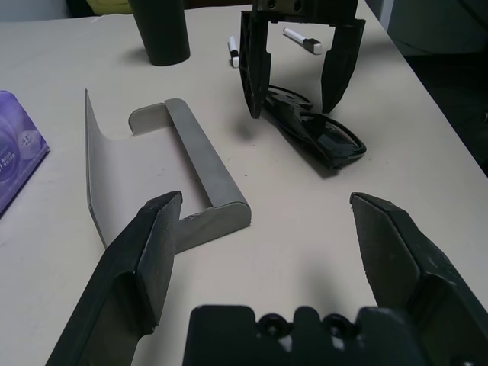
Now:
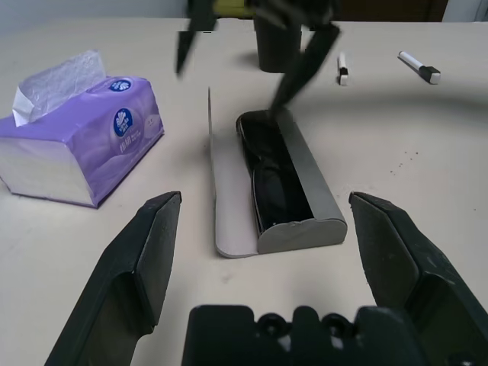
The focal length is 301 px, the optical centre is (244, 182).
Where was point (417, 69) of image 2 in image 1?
[301, 43]
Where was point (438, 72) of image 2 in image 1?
[319, 42]
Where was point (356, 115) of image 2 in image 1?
hidden
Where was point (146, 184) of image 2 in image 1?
[33, 211]
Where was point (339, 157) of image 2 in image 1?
[239, 139]
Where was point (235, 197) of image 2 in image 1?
[137, 201]
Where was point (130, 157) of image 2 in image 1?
[6, 185]
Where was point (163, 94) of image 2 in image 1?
[44, 106]
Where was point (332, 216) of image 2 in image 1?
[231, 200]
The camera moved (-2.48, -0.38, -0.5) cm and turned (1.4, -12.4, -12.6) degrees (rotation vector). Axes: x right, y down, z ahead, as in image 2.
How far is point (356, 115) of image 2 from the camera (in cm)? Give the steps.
Same point in image 1: hidden, so can't triangulate
Estimated depth ≈ 32.7 cm
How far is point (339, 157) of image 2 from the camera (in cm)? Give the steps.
Same point in image 1: (239, 139)
Lens distortion: small
Corrected for the turn = (239, 139) rotated by (-1.4, 12.4, 12.6) degrees = (313, 153)
Disparity in x = 313 - 339 = -26 px
Pixels from centre = 313 - 244 = 69 px
Depth = (focal length · move right - pixels from centre · move ahead) / disparity = (301 · (-2.48) - 69 · (-0.5)) / (-26) = (-746.48 - (-34.5)) / (-26) = -711.98 / (-26) = 27.4 cm
